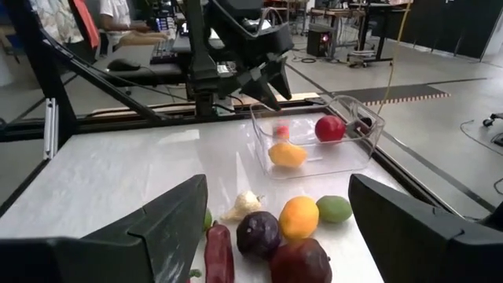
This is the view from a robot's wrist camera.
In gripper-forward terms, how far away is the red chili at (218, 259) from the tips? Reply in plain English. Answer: That'd be 0.156 meters.
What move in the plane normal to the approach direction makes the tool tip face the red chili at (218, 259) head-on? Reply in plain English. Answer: 0.056 meters to the left and 0.197 meters down, then it's aligned.
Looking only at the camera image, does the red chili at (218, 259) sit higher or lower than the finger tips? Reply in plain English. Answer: The red chili at (218, 259) is lower in the camera image.
